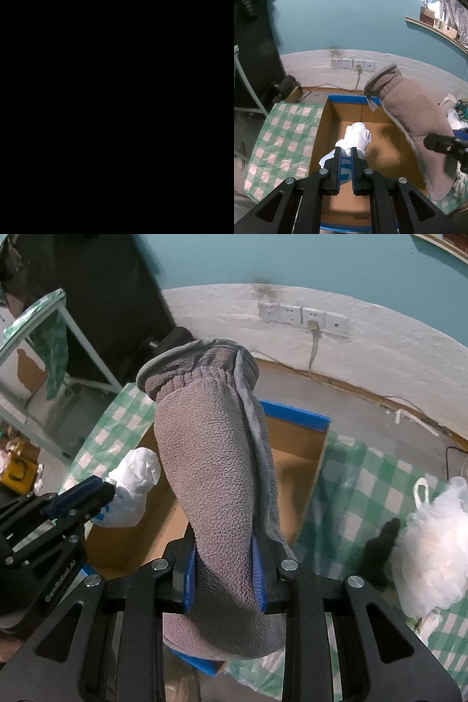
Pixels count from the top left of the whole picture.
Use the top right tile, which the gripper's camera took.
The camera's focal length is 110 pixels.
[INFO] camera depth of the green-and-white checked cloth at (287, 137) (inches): 13.0
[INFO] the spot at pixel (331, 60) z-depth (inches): 30.7
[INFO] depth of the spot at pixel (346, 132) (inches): 5.7
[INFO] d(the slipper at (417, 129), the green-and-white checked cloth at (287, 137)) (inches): 14.5
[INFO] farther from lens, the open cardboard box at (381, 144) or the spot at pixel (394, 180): open cardboard box at (381, 144)
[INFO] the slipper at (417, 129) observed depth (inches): 4.4
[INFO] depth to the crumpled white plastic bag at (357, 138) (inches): 5.3
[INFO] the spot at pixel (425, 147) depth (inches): 4.3
